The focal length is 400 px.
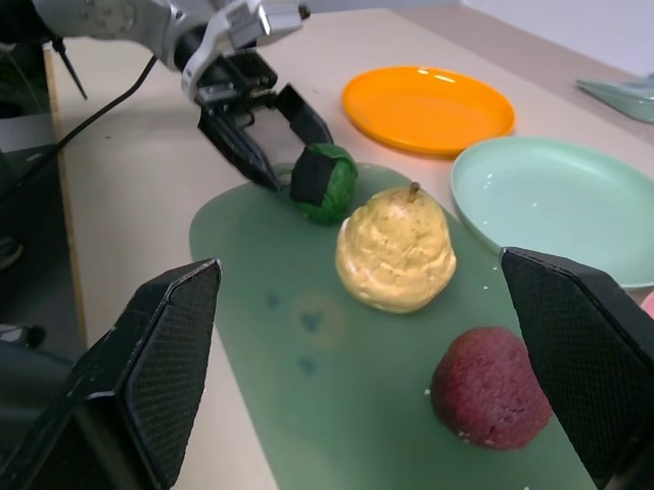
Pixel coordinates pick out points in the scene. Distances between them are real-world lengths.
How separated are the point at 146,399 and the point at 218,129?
0.282 meters

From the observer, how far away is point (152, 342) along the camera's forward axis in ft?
0.207

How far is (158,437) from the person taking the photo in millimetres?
64

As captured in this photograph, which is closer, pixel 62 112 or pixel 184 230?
pixel 184 230

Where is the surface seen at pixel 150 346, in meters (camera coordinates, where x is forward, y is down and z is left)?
(0.062, 0.016, 0.027)

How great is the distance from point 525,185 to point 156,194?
0.334m

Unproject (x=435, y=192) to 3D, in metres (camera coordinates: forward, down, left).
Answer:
(0.366, -0.047, -0.102)

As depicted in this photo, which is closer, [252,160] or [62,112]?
[252,160]

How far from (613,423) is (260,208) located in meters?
0.296

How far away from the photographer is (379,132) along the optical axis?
41.3 cm

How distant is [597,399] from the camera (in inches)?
2.64

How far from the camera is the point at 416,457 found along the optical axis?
0.207 meters

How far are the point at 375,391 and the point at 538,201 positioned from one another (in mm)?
241

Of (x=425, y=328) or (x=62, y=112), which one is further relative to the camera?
(x=62, y=112)

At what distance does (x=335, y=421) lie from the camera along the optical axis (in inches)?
8.62

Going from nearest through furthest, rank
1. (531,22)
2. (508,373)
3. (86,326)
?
(508,373)
(86,326)
(531,22)

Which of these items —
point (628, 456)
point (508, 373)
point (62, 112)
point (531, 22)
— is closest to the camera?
point (628, 456)

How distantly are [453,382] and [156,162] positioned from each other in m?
0.317

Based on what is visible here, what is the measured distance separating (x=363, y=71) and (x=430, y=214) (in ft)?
1.315

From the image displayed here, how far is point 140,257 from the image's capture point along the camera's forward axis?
29.7 cm

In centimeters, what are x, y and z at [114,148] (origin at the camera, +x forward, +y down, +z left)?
(38.8, -9.3, 20.2)

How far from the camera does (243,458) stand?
0.204 meters

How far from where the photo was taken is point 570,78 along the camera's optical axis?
1.922ft
